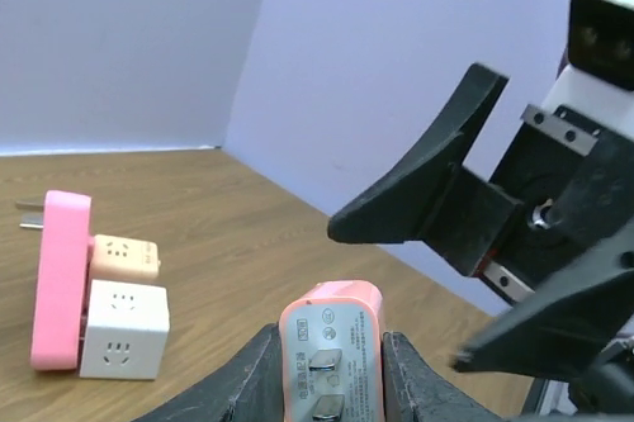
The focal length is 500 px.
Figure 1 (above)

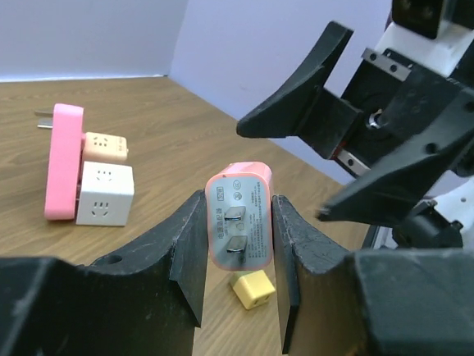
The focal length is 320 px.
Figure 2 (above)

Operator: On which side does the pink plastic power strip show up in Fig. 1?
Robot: Left.
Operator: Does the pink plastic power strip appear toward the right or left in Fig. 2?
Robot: Left.
